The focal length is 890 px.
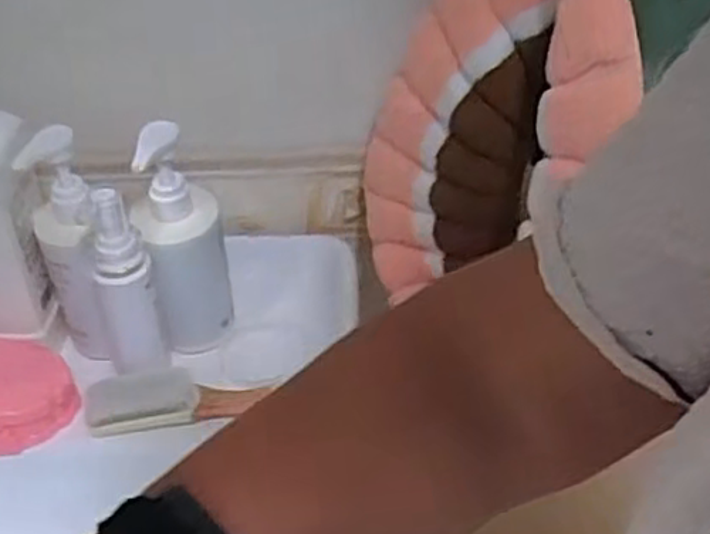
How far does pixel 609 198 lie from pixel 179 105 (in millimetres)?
529

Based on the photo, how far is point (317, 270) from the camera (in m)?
0.79

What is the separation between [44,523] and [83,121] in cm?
33.2

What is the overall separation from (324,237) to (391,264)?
0.254 feet

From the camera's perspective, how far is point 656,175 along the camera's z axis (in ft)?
0.84

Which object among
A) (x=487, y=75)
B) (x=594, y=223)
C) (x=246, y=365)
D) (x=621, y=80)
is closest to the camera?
(x=594, y=223)

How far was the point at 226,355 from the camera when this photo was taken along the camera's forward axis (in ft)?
2.43

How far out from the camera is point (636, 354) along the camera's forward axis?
27.0cm

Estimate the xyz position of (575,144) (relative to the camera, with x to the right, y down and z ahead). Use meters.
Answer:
(0.127, -0.070, 0.556)

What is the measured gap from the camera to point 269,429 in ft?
1.01

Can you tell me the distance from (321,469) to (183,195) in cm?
39.0

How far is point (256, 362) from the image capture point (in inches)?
29.76

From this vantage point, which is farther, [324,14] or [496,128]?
[324,14]

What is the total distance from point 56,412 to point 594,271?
0.50 m

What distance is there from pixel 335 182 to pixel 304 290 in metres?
0.10

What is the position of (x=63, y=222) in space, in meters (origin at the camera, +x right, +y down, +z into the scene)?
(-0.217, -0.034, 0.647)

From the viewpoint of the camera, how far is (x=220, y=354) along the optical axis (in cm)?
73.8

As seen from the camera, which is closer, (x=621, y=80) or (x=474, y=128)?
(x=621, y=80)

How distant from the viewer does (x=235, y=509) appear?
28.9cm

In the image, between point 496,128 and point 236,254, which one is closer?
point 496,128

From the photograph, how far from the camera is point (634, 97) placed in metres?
0.53

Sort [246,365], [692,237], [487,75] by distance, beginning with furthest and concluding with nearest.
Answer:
[246,365]
[487,75]
[692,237]

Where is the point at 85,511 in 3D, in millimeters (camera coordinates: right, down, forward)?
(-219, 200, 691)
